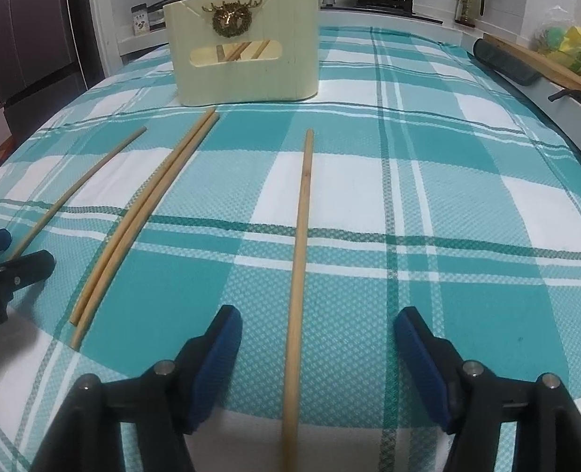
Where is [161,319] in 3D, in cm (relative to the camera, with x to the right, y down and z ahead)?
(-6.2, 4.0, 12.4)

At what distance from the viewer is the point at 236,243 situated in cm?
15.3

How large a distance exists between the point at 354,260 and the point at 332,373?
0.190ft

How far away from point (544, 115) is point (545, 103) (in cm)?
3.8

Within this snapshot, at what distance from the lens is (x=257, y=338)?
11.6 cm

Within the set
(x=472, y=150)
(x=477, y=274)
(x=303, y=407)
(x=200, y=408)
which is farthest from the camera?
(x=472, y=150)

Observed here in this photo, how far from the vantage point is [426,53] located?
1.486 feet

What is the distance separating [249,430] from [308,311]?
5.8 cm

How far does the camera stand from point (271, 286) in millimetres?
134

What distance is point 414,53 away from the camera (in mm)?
439

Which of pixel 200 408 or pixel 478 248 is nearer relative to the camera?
pixel 200 408

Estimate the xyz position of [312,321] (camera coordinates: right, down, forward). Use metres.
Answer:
(0.009, 0.037, 0.121)

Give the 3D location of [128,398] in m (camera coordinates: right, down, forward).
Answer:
(-0.047, 0.046, 0.063)

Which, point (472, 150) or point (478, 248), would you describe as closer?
point (478, 248)

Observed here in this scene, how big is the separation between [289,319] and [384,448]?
0.223ft

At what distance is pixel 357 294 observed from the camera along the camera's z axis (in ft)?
0.420

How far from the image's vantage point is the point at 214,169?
20.1 cm

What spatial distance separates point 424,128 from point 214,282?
0.218 meters

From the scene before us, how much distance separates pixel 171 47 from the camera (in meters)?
0.238

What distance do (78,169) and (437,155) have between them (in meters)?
0.332

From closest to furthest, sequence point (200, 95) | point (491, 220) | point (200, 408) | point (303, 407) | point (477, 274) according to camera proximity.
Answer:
point (200, 408)
point (303, 407)
point (477, 274)
point (491, 220)
point (200, 95)

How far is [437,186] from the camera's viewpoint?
0.174m

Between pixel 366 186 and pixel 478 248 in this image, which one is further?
pixel 366 186
